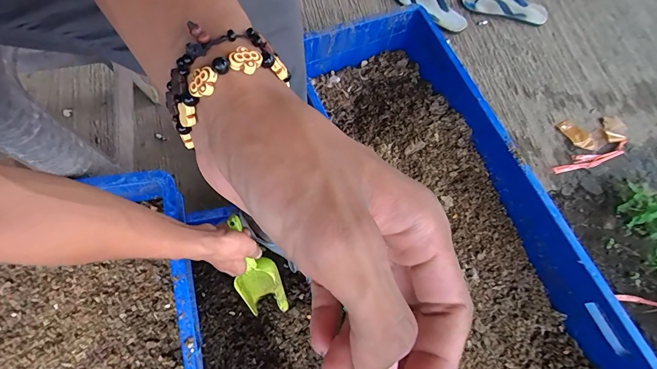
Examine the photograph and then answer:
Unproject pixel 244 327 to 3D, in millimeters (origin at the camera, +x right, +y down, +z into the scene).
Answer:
(-157, 264, 628)

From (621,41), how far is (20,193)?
1398 mm

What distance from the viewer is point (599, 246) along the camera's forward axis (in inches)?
33.84

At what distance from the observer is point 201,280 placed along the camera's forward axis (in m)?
0.638

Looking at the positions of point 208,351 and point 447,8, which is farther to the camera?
point 447,8

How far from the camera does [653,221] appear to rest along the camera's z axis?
838 mm

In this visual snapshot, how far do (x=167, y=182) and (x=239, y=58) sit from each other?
475 mm

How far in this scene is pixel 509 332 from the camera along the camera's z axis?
27.33 inches

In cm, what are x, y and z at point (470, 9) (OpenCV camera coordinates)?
(42.0, -52.3, 102.7)

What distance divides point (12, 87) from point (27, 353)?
37.8 centimetres

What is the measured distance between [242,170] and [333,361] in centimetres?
8.8

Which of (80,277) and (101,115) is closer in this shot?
(80,277)

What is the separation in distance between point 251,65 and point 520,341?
77.9 centimetres

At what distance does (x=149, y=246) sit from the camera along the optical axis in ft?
1.193

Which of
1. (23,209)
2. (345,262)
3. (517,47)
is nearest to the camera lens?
(345,262)

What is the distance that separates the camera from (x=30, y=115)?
0.415 m

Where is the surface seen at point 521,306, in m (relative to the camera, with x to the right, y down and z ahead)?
(0.381, 0.242, 0.705)

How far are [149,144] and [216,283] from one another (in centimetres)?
39.1

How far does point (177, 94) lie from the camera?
13.0cm

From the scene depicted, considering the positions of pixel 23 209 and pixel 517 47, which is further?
pixel 517 47

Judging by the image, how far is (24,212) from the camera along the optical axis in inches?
10.19

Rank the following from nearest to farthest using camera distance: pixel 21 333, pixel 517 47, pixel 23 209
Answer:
pixel 23 209 < pixel 21 333 < pixel 517 47

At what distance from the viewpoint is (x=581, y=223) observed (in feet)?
2.903
